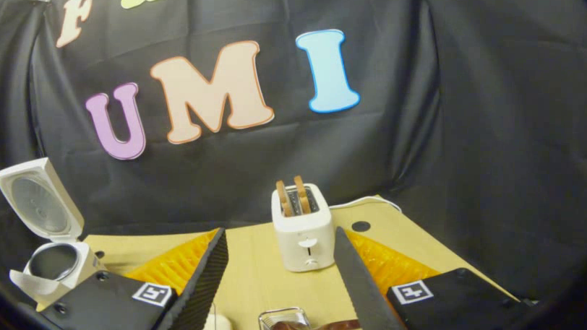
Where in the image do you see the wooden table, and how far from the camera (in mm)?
(254,277), 513 mm

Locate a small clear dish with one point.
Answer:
(274, 315)

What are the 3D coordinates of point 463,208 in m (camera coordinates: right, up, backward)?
(0.674, -0.219, -0.738)

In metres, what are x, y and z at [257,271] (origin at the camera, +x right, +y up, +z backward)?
(-0.086, -0.311, -0.536)

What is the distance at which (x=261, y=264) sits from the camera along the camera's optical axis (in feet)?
1.836

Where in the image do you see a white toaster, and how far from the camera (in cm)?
(303, 227), 45.9 cm

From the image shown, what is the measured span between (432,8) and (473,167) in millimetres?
730

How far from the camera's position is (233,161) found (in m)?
0.766

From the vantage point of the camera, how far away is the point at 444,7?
1.813ft

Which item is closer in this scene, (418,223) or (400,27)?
(400,27)

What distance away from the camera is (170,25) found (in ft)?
1.910

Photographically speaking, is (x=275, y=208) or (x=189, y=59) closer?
(x=275, y=208)

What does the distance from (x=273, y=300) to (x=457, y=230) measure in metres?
0.794

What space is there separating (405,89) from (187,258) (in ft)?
2.786

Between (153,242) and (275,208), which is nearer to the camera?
(275,208)

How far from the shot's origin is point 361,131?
74.3 centimetres

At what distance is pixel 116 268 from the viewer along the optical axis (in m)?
0.507

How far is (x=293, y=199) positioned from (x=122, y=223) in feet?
2.477

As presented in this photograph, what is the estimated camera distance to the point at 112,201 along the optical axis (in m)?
0.729

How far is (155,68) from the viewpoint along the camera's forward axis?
0.620 metres
